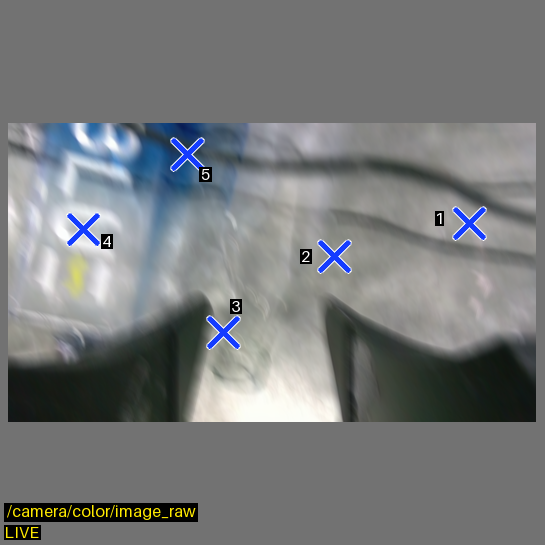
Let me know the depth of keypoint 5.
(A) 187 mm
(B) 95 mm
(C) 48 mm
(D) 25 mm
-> A
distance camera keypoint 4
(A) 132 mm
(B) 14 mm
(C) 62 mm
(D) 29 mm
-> A
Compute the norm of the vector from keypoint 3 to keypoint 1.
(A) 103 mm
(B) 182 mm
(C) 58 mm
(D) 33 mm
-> B
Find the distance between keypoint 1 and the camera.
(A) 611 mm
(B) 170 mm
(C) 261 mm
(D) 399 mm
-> B
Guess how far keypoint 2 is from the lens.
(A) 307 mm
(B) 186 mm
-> B
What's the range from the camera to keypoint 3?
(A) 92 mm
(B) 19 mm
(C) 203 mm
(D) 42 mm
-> C
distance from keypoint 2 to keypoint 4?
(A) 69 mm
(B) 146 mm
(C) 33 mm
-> B
